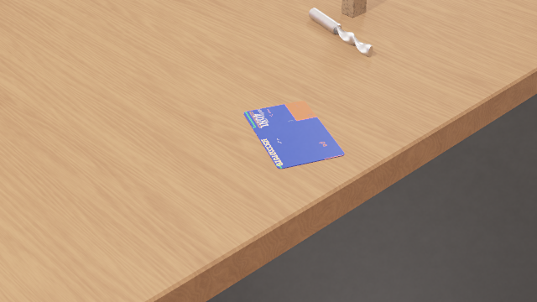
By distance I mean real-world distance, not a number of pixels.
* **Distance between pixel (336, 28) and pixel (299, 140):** 0.186 m
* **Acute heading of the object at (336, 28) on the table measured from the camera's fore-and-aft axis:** 29°
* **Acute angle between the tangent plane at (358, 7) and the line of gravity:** 0°
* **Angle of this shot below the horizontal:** 34°
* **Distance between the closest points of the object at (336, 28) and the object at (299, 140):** 0.098 m
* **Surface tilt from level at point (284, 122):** 0°
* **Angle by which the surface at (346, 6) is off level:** 90°
